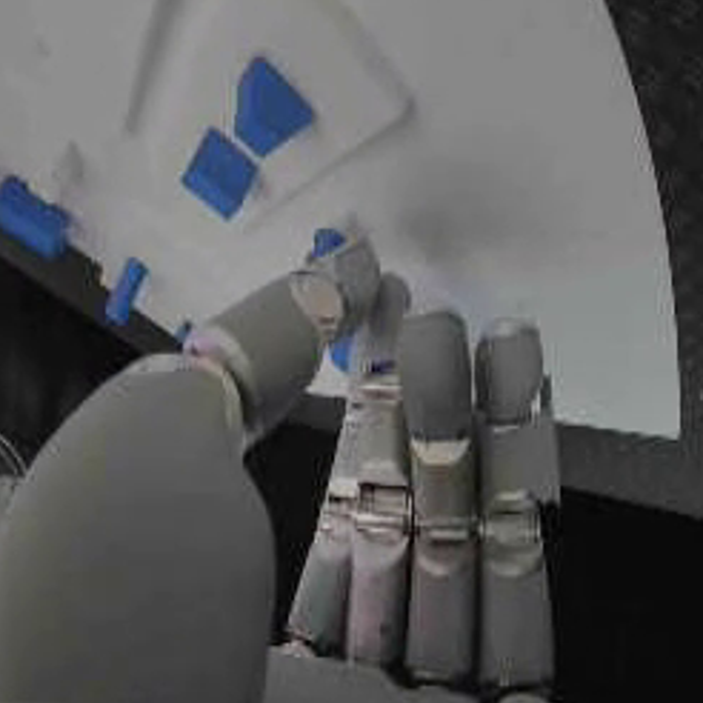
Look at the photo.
1. How far does the board @ (527, 90) lie from the point of view of this shot?
about 85 millimetres
2. Is the gap between the camera and pixel (215, 150) smaller than 60 millimetres? (yes/no)
no
3. In terms of depth, which comes first from the camera: pixel (201, 167) or pixel (178, 261)?
pixel (201, 167)
4. Determine whether pixel (490, 92) is positioned at a distance of less than 40 millimetres from the camera. (yes/no)
no
5. Pixel (147, 101) further away than pixel (284, 95)? (yes/no)
yes
